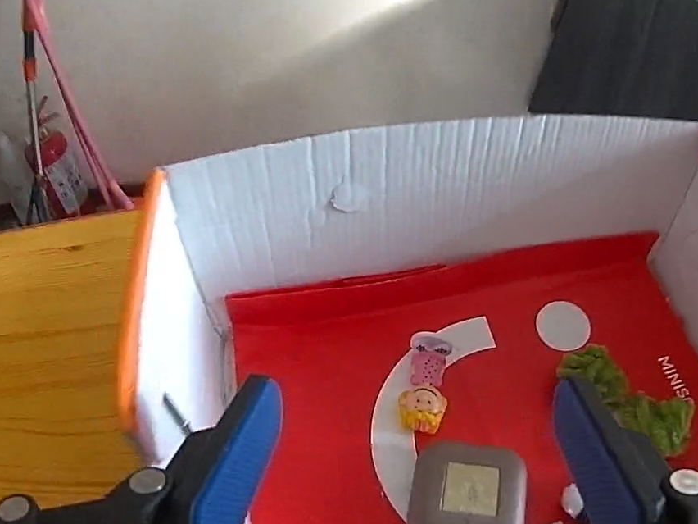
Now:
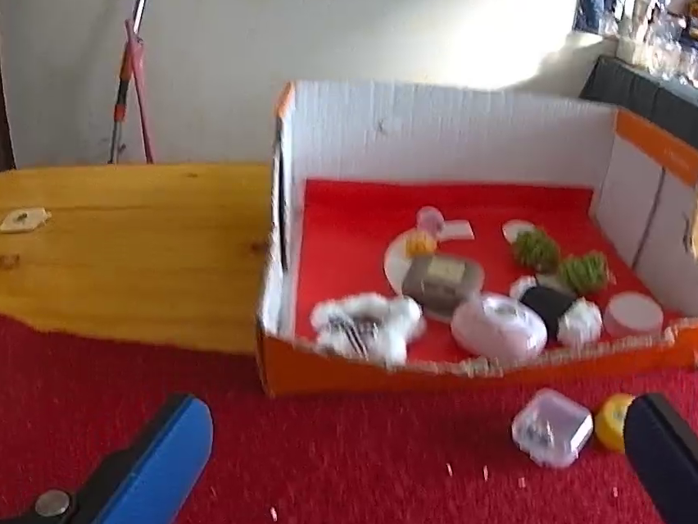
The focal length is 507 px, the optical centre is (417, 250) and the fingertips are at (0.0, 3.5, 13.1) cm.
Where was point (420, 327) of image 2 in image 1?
out of view
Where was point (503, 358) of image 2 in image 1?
out of view
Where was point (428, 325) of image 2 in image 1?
out of view
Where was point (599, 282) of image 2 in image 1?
[683, 445]
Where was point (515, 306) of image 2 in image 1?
out of view
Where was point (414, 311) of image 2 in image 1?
out of view
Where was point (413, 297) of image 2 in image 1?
out of view
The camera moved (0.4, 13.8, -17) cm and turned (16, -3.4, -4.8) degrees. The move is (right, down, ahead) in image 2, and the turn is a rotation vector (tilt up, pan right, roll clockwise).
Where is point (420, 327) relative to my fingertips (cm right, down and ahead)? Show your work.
Match in image 1: out of view, so can't triangulate
Depth ≈ 28.8 cm
Right of the camera = (x - centre x) · depth / focal length = (420 - 417) · 28.8 / 507 = 0.2 cm
Down from the camera = (y - centre y) · depth / focal length = (327 - 250) · 28.8 / 507 = 4.4 cm
Offset = (right, down, depth) - fingertips = (0.2, 4.4, 28.8) - (0.0, 3.5, 13.1) = (0.2, 0.9, 15.7) cm
Is that point where the fingertips would close? no
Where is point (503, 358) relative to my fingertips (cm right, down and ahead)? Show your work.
Match in image 1: out of view, so can't triangulate
Depth ≈ 26.4 cm
Right of the camera ≈ 4.6 cm
Down from the camera ≈ 5.8 cm
Offset = (right, down, depth) - fingertips = (4.6, 5.8, 26.4) - (0.0, 3.5, 13.1) = (4.6, 2.3, 13.3) cm
Is that point where the fingertips would close? no
